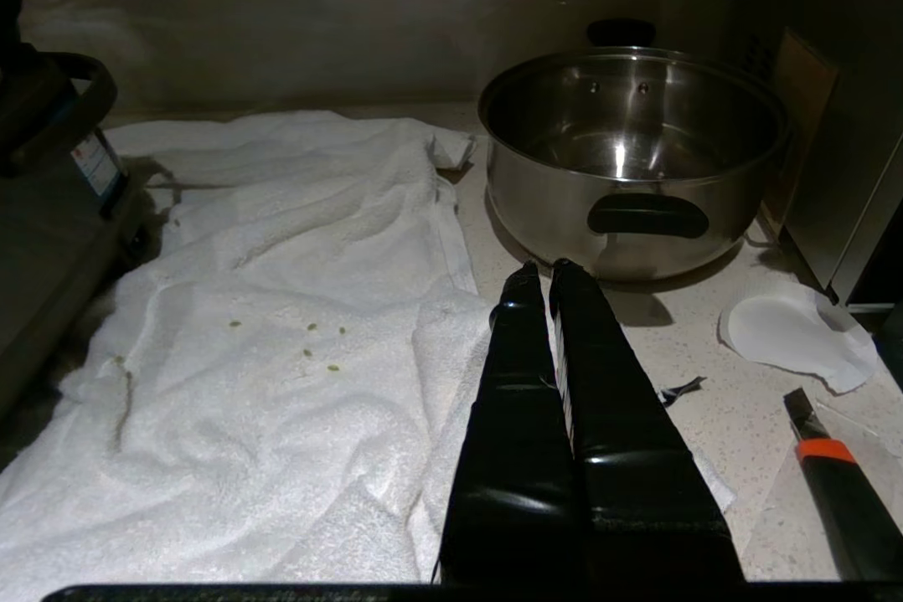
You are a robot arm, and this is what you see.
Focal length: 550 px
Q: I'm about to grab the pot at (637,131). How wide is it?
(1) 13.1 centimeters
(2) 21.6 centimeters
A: (2)
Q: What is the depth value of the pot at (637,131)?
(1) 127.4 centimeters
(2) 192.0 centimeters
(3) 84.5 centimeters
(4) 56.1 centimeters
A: (4)
